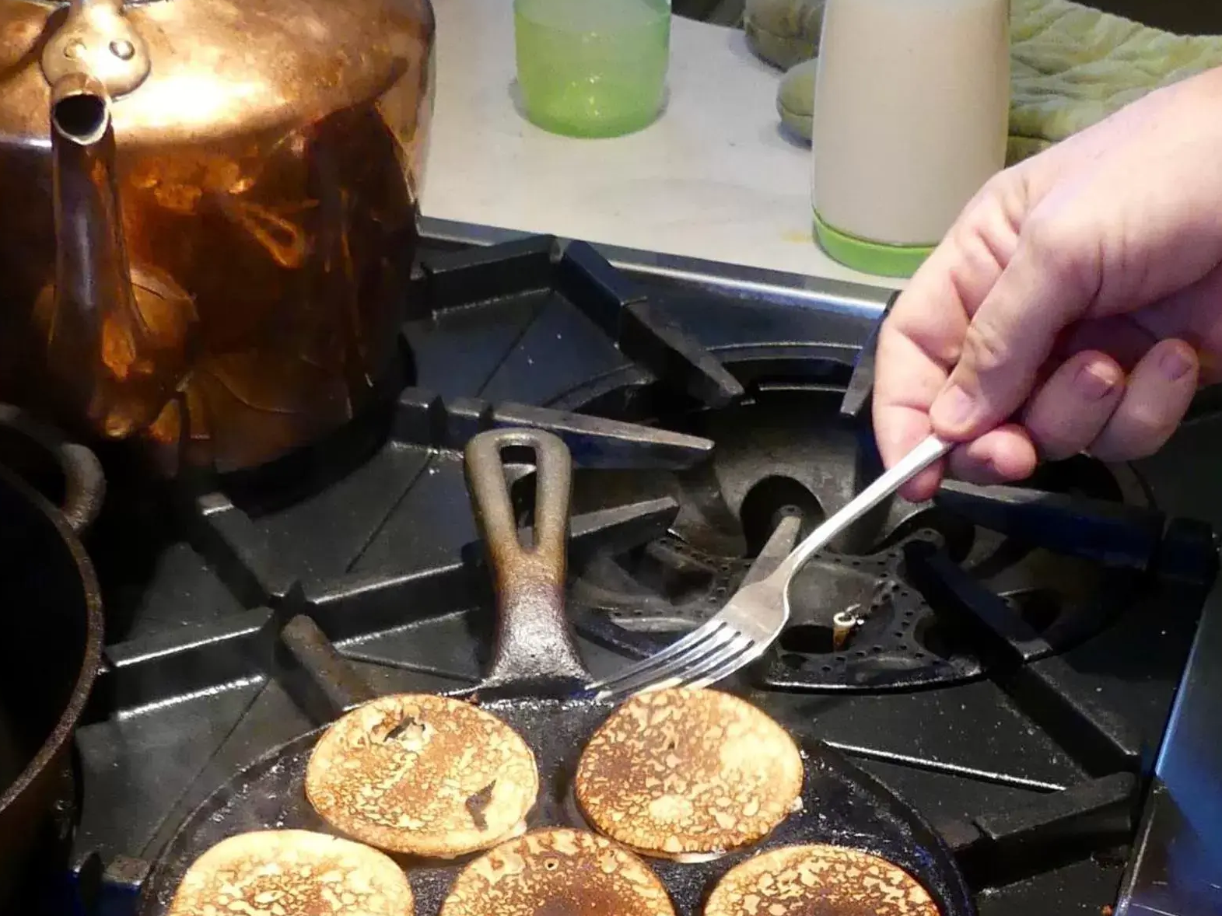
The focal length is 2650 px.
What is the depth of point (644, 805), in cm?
75.6
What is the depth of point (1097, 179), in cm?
82.1
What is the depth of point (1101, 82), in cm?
108.8
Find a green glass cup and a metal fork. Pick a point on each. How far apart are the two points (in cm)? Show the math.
Green glass cup: pixel (590, 54), depth ≈ 111.3 cm
Metal fork: pixel (759, 601), depth ≈ 83.3 cm
Gap across the image ≈ 24.3 cm
Depth gap = 111.3 − 83.3 = 28.0 cm
Total distance = √(gap across the image² + depth gap²) = √(24.3² + 28.0²) = 37.1 cm
